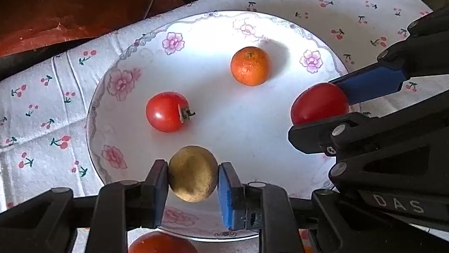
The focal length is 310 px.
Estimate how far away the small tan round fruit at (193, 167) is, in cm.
15.8
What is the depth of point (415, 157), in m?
0.075
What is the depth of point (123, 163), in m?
0.199
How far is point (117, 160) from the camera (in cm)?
19.6
